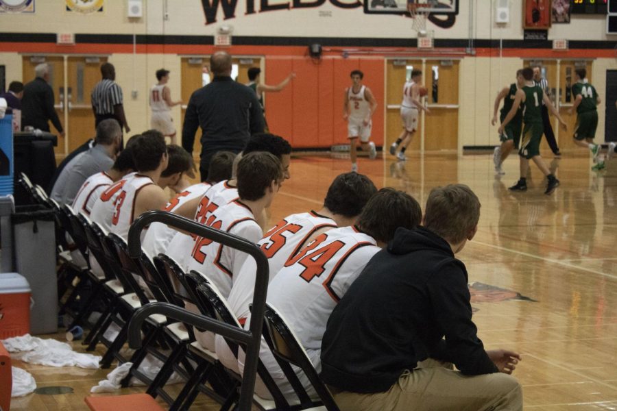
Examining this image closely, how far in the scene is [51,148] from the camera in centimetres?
923

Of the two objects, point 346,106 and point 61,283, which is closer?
point 61,283

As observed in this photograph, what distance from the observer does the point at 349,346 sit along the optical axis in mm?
3307

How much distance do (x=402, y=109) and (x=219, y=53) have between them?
13.9 metres

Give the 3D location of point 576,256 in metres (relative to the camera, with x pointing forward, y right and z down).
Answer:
(9.09, 2.62, 0.50)

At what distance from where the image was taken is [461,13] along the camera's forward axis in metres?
24.8

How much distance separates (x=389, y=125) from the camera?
82.5ft

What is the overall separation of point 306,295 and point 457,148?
22.3 m

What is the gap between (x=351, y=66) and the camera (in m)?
24.4

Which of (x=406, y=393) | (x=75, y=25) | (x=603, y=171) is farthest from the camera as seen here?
(x=75, y=25)

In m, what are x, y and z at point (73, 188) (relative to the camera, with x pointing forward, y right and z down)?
(7.78, -1.97, -0.14)

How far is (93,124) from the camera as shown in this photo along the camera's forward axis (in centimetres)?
2308

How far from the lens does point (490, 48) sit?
25.0 metres

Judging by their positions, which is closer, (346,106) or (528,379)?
(528,379)

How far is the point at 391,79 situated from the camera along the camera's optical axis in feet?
81.6

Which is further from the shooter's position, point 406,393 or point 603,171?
point 603,171

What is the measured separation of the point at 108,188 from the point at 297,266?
3.20 metres

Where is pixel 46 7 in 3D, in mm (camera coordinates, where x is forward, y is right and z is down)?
(22016, -6197, -4674)

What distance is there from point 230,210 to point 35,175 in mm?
5245

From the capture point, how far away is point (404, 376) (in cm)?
337

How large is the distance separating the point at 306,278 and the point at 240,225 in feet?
3.01

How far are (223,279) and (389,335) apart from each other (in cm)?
141

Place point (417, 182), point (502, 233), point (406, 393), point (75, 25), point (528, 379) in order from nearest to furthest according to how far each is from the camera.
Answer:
point (406, 393) → point (528, 379) → point (502, 233) → point (417, 182) → point (75, 25)
